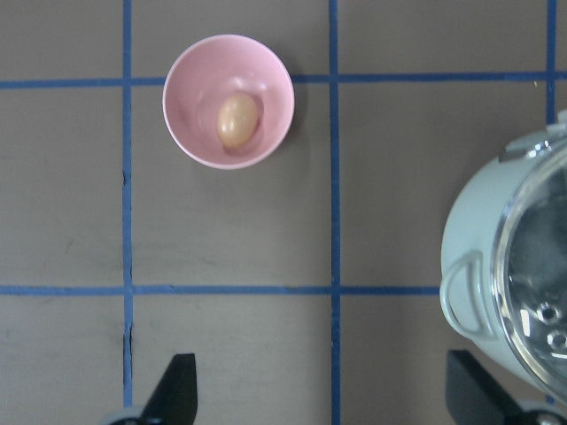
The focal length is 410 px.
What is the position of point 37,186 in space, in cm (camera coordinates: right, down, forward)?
(-29.4, -3.0, 48.1)

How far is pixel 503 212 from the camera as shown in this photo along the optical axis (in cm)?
33.5

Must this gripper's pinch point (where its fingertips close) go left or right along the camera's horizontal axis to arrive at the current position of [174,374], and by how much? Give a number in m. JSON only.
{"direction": "left", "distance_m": 0.047}

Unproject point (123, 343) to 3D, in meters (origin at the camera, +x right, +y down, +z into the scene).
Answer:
(-0.191, 0.154, 0.477)

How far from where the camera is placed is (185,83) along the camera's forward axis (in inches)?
17.17

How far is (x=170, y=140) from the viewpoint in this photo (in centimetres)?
47.6

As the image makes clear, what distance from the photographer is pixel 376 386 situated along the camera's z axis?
1.527 ft

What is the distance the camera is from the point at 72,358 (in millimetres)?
479

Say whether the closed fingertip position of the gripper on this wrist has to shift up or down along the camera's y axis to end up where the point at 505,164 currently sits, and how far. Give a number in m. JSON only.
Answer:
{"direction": "up", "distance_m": 0.103}

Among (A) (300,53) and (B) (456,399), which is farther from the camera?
(A) (300,53)

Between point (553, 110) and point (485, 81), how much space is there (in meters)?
0.08

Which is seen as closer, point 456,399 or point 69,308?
point 456,399

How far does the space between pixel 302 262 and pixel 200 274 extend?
0.389 feet

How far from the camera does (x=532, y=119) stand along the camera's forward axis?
460 mm

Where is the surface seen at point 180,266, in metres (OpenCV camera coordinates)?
(-0.124, 0.064, 0.475)

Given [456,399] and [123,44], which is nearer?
[456,399]

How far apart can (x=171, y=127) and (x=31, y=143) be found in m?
0.19

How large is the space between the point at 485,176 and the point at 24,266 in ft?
1.70

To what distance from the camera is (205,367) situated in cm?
47.3

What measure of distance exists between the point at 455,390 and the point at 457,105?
39.6 cm

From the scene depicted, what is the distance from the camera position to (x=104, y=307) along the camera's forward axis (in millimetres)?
478

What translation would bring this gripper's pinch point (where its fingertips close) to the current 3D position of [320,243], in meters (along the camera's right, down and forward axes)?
(0.026, -0.022, 0.309)

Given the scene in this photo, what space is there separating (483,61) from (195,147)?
33.6 centimetres

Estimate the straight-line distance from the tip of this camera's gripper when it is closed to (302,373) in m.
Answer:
0.33

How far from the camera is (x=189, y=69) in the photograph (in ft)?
1.41
